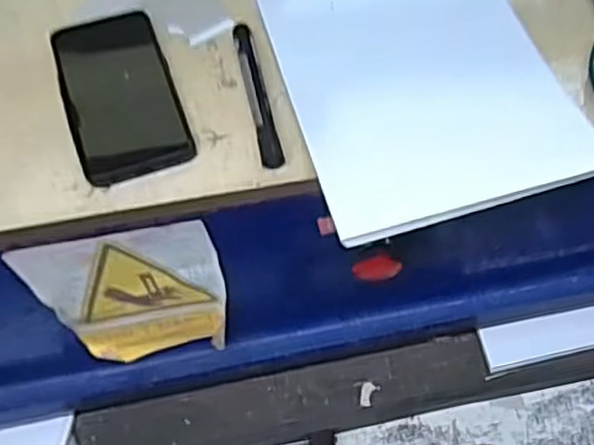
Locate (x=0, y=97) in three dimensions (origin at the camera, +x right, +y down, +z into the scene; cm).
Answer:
(-21.1, -8.9, 59.5)

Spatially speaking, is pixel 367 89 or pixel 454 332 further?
pixel 454 332

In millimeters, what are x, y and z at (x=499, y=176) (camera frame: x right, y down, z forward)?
(143, -33, 474)

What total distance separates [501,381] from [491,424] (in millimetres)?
45

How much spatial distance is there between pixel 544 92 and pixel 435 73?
0.282 feet

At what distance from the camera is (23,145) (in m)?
0.562

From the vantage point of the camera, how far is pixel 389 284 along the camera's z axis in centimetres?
62.3

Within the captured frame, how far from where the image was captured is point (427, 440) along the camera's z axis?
65.0cm

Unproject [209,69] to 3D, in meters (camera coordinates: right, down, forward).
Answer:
(-0.061, -0.117, 0.586)

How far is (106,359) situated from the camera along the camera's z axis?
24.65 inches

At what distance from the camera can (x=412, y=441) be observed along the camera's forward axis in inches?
25.70

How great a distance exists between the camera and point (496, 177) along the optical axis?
47.5cm

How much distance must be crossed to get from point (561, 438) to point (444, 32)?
392mm

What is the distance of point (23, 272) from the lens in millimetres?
522

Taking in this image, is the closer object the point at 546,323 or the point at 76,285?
the point at 76,285

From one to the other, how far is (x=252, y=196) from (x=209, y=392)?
0.867 ft

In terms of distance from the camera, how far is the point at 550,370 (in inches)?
25.20

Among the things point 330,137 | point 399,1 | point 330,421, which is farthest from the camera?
point 330,421

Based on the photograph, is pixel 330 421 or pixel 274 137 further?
pixel 330 421

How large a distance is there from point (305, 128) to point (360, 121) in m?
0.041

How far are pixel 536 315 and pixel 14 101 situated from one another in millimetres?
479

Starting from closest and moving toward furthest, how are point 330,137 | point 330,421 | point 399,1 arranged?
point 330,137
point 399,1
point 330,421

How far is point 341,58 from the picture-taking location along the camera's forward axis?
1.837ft
